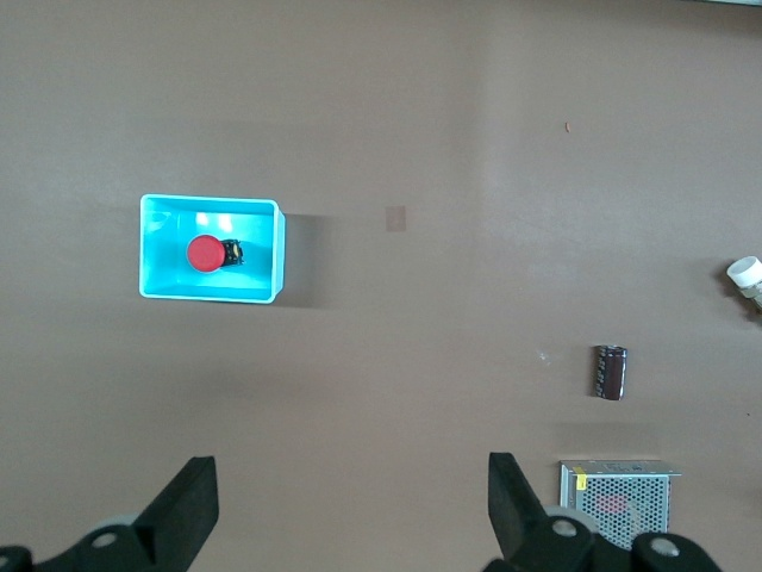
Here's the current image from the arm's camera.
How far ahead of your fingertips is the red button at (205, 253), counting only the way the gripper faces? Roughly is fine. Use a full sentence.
The approach-axis offset between the TCP and the red button at (205, 253) is 0.32 m.
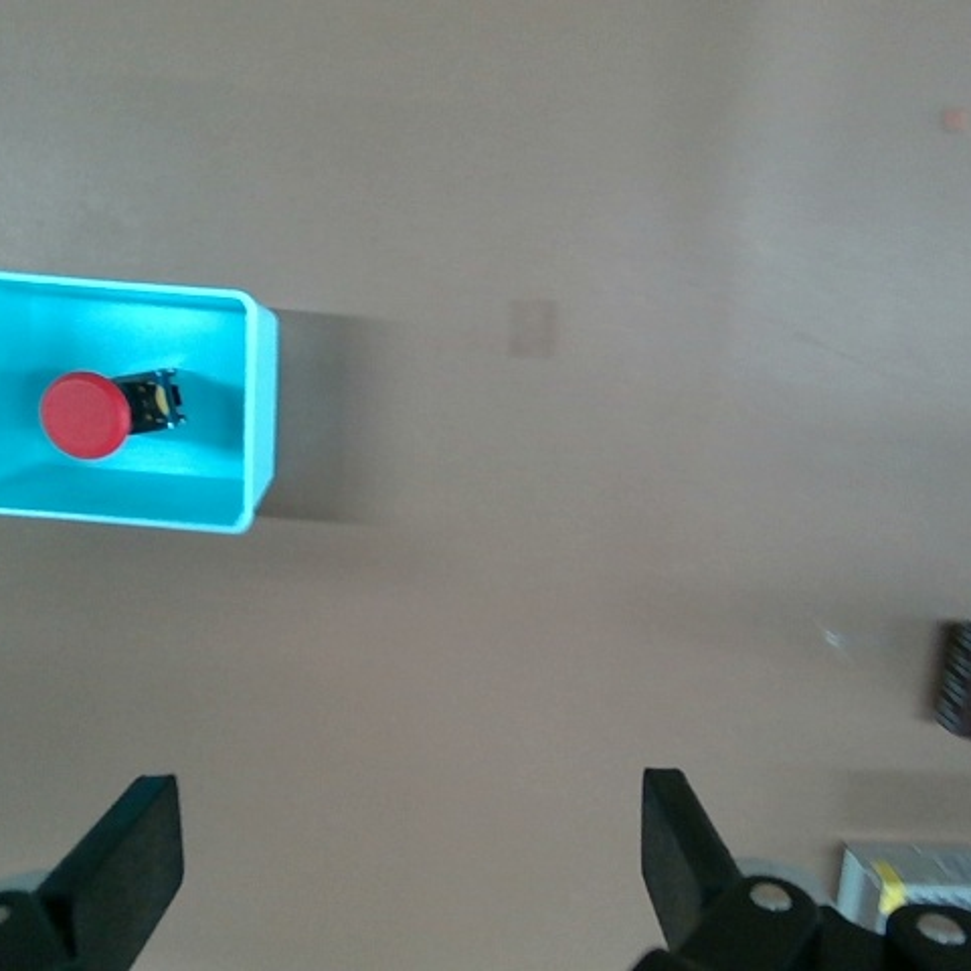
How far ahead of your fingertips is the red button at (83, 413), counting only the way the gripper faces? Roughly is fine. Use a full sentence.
The approach-axis offset between the TCP and the red button at (83, 413) is 0.18 m.
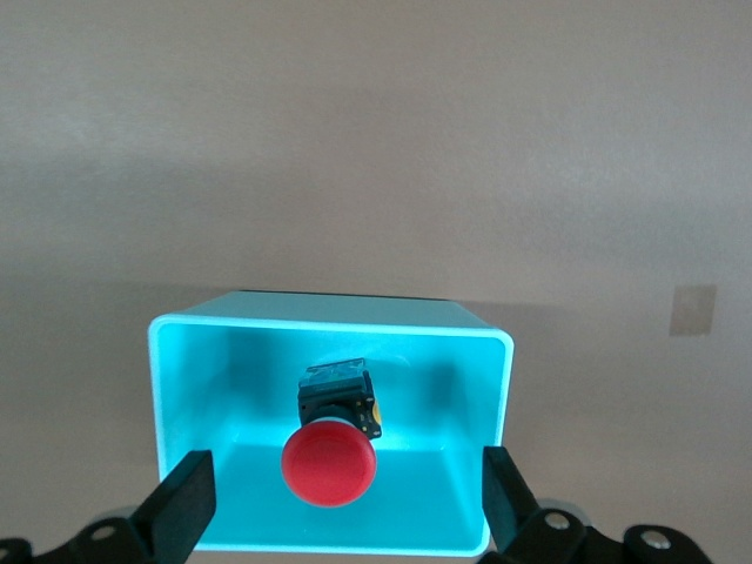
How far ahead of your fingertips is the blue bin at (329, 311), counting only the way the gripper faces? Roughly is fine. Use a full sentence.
The approach-axis offset between the TCP and the blue bin at (329, 311) is 0.04 m.
